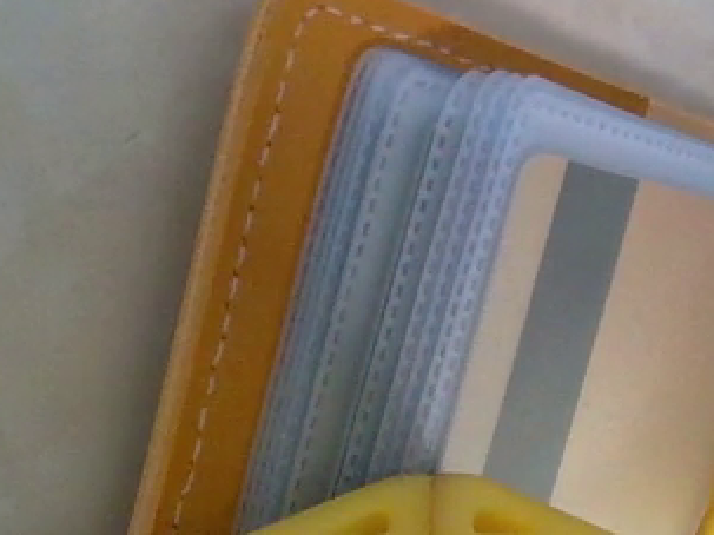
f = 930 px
1. For this image, is the spot at pixel (x=361, y=260) less than 2.3 inches away from the camera? (Y/N)
N
2. Any idea how far the card holder near (x=229, y=251) is from the spot at pixel (x=642, y=288)? Roughly is fine.
2 inches
3. Tell me the distance from the viewpoint to the card holder near (x=229, y=251). Roughly is fine.
3 inches
4. distance from camera to the spot at pixel (x=644, y=305)? Roughly is fine.
4 inches
5. What's the distance from my viewpoint to the spot at pixel (x=653, y=456)? Roughly is fine.
4 inches
6. Check whether the distance from the camera to the spot at pixel (x=642, y=288) is below 6 inches. (Y/N)
Y
